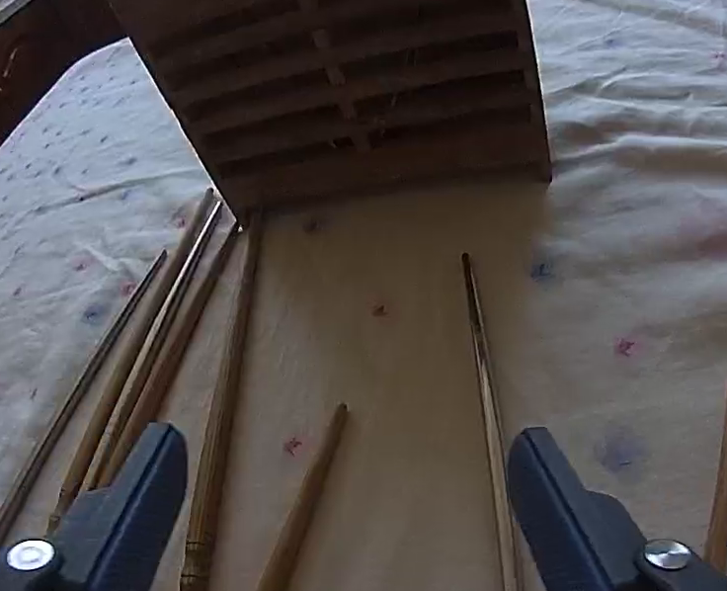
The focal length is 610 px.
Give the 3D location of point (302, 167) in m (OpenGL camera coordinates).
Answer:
(-0.025, 0.052, -0.244)

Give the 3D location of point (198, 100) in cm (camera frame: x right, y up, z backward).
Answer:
(-6.4, 7.6, -22.3)

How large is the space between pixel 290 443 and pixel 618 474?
97 mm

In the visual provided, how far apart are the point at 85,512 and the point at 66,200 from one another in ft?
1.034

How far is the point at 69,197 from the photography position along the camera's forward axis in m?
0.352

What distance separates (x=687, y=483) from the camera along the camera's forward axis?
136 mm

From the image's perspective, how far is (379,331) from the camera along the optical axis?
0.670 feet

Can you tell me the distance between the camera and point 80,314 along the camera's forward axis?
261 millimetres

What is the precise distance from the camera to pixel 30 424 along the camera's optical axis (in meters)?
0.222

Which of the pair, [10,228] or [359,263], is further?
[10,228]

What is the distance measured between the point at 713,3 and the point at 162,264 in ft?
1.124

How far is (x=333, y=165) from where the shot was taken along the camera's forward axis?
0.793 feet

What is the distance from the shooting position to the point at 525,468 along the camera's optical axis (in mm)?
104

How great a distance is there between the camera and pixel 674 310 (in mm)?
173

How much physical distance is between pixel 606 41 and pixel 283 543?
28.8 cm

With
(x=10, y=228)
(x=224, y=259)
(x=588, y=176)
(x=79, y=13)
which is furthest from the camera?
(x=79, y=13)

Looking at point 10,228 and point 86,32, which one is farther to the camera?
point 86,32

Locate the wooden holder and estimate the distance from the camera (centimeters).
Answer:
(331, 33), 19.8 centimeters
